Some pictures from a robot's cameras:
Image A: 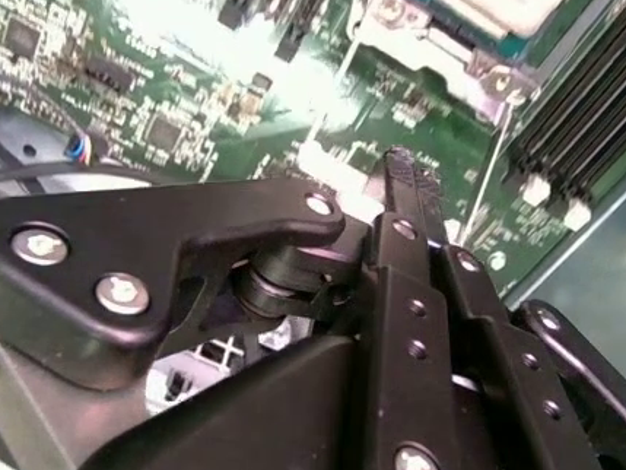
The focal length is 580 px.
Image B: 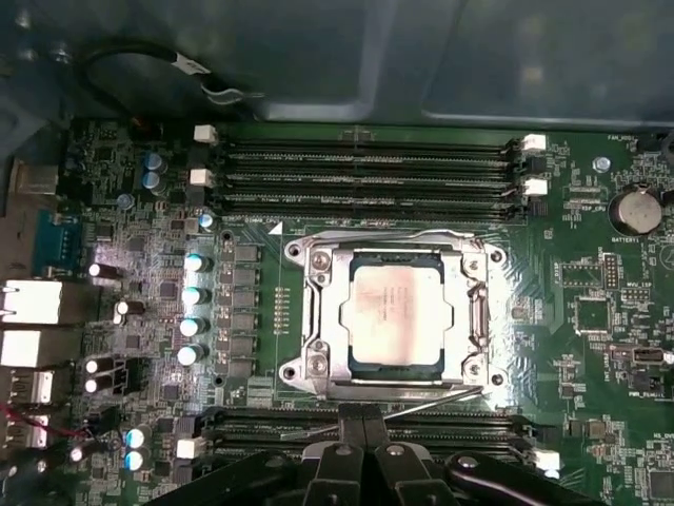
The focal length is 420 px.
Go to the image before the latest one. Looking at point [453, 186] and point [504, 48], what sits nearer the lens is point [504, 48].
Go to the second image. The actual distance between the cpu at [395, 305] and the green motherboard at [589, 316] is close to 9.2 cm.
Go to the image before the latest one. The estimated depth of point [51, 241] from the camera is 7.4 cm.
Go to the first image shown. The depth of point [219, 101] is 22.1 cm.
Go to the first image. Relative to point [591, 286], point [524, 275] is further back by 3.7 cm.
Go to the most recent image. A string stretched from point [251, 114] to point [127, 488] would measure 18.0 cm.
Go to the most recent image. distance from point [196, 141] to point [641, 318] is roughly 22.0 cm
